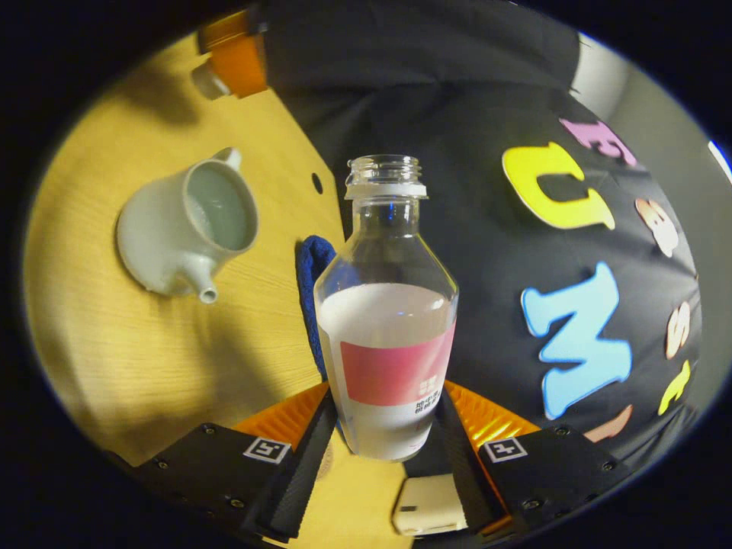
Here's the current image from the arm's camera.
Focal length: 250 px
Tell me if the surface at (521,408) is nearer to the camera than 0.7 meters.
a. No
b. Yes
b. Yes

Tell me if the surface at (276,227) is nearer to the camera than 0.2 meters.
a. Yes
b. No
b. No

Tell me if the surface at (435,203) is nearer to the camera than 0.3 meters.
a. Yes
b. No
b. No

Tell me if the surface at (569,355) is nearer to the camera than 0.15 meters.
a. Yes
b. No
b. No

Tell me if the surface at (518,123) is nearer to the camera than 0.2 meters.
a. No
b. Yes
a. No

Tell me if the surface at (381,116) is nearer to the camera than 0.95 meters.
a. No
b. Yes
b. Yes

